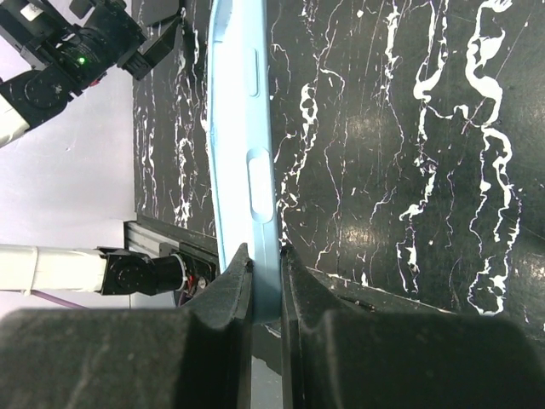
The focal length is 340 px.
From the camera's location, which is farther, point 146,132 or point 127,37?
point 146,132

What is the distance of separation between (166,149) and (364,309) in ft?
1.550

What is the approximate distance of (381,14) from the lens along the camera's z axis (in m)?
0.293

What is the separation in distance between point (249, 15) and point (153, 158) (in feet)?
2.012

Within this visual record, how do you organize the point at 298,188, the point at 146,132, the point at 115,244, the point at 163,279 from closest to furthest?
the point at 298,188
the point at 163,279
the point at 146,132
the point at 115,244

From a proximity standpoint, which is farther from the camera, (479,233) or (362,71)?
(362,71)

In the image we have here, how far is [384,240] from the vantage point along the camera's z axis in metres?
0.304

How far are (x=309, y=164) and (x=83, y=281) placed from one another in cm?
36.2

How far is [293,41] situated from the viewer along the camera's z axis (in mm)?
373

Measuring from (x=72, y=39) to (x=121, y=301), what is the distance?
605 mm

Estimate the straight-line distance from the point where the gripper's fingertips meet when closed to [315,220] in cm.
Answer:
22.0

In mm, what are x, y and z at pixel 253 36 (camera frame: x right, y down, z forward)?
(-7, -60, 115)

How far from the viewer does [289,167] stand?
38.9 cm

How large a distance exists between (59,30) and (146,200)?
372 mm

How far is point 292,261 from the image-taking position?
0.120m

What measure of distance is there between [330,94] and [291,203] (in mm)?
127

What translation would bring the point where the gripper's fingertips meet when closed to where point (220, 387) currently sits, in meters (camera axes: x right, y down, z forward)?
(-0.008, 0.012, -0.091)

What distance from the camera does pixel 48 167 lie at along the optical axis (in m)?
0.699

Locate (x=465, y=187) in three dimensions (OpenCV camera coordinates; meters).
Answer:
(0.146, -0.015, 0.251)

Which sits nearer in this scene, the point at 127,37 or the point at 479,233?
the point at 479,233

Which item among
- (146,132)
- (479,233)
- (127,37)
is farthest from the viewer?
(146,132)

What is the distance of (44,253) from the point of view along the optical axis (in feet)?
1.459

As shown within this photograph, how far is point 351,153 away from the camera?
12.80 inches

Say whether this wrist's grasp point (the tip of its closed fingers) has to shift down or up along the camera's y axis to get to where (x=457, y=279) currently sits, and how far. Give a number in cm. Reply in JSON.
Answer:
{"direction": "down", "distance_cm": 3.6}

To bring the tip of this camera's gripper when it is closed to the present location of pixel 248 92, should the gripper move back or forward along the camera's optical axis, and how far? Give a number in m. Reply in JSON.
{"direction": "back", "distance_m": 0.034}

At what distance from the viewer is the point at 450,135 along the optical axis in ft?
0.841

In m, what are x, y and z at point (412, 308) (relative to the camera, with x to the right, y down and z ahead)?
(0.121, 0.088, 0.288)
